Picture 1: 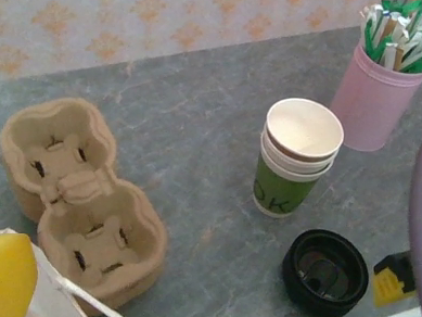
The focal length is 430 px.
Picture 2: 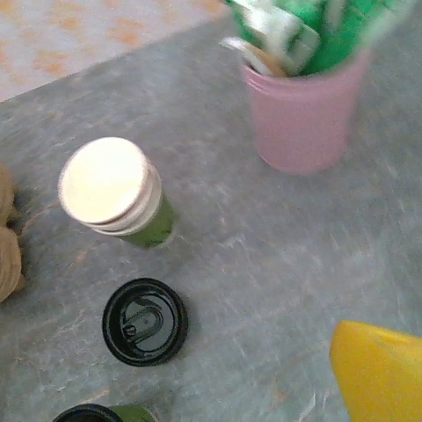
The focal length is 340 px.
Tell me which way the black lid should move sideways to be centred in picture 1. left
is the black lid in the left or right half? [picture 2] left
